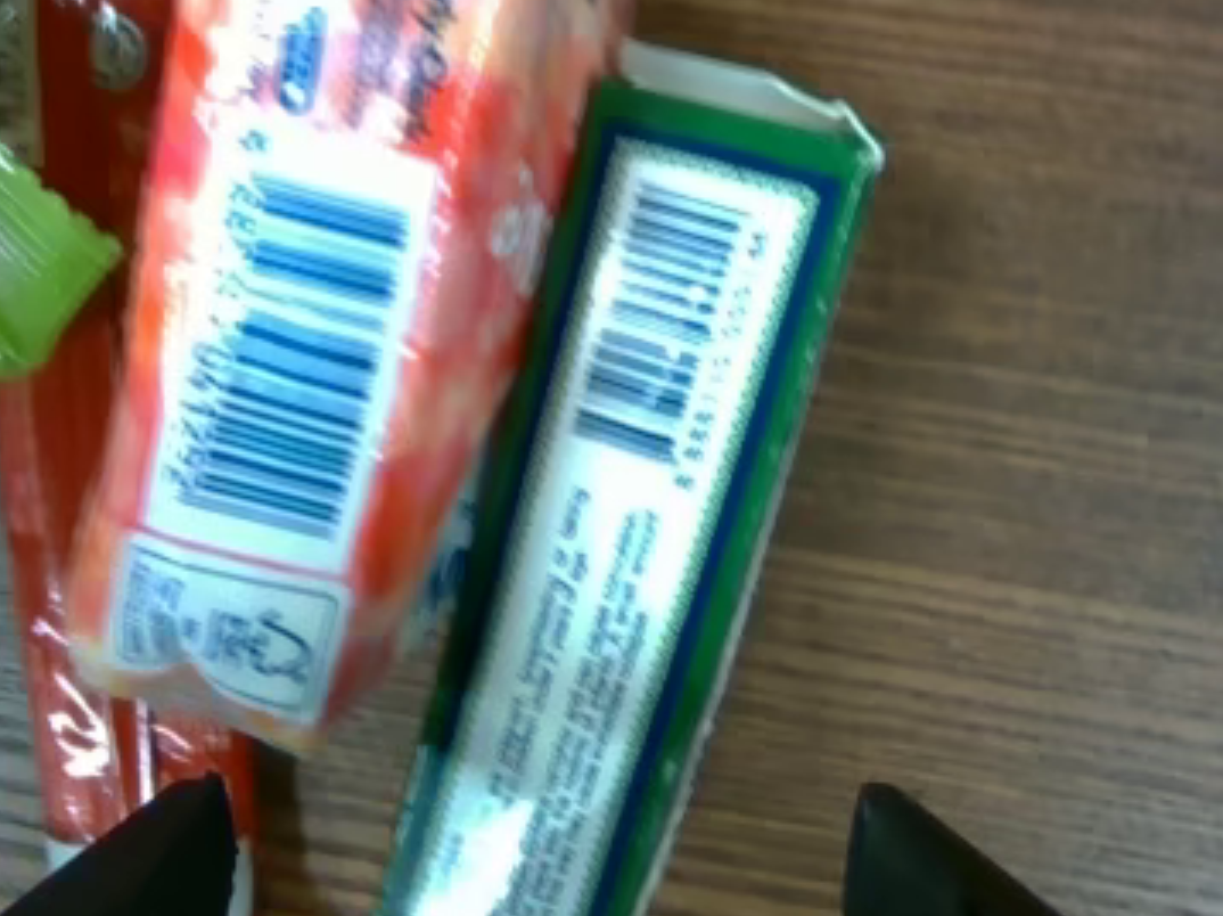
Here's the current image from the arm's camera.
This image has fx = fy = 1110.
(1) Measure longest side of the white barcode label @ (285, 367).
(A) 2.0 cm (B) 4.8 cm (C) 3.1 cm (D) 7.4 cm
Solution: (C)
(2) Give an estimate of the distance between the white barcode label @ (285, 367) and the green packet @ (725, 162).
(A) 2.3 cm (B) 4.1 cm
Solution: (B)
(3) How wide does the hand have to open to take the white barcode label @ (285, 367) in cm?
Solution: 1.6 cm
